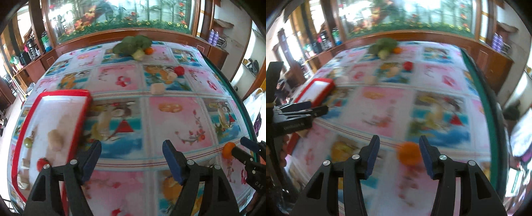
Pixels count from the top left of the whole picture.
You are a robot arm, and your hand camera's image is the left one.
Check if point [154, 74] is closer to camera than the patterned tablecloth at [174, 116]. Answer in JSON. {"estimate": false}
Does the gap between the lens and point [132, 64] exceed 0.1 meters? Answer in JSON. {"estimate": true}
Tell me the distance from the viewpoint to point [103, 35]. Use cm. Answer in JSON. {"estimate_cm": 84.3}
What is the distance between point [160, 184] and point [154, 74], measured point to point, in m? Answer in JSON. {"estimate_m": 0.258}
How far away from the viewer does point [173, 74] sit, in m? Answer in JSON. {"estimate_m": 0.240}
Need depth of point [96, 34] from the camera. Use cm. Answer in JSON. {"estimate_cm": 81.0}
